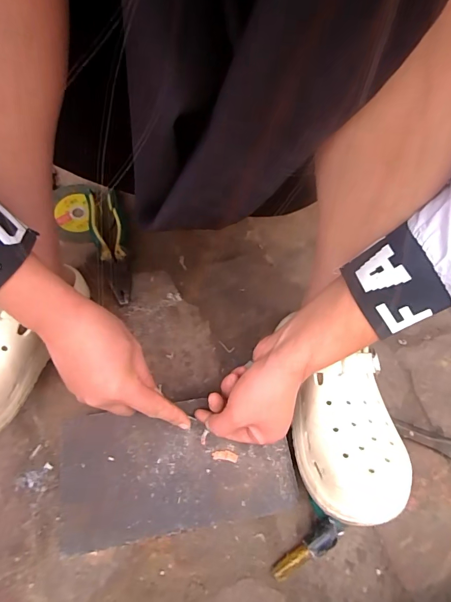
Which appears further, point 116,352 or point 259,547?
point 259,547

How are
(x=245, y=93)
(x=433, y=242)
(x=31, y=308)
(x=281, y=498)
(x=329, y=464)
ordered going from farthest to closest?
(x=281, y=498) → (x=329, y=464) → (x=31, y=308) → (x=433, y=242) → (x=245, y=93)

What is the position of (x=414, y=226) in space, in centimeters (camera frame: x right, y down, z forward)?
(13.6, -5.3, 27.3)

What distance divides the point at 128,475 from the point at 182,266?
29.0cm

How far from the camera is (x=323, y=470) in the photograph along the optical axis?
0.340 meters

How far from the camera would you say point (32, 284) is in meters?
0.293

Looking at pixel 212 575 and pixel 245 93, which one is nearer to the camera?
pixel 245 93

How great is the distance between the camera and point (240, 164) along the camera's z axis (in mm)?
279

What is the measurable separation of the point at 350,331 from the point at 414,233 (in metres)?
0.085

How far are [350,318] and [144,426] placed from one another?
0.229 meters

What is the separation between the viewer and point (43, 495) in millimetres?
398

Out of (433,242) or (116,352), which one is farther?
(116,352)

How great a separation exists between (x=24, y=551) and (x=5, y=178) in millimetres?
352

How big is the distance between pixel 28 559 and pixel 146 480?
0.144 metres

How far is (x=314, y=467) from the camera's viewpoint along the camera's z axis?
353mm

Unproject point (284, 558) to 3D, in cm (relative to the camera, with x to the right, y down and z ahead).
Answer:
(6.0, 26.3, 38.7)

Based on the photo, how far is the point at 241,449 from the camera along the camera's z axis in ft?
1.260

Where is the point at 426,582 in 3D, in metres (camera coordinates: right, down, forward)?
(0.214, 0.300, 0.404)

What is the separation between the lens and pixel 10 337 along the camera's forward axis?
36.7cm

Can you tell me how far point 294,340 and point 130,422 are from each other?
18.9cm

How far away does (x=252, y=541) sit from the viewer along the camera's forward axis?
0.402 m

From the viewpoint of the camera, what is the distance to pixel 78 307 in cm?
31.3

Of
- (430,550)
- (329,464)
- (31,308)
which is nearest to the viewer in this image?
(31,308)
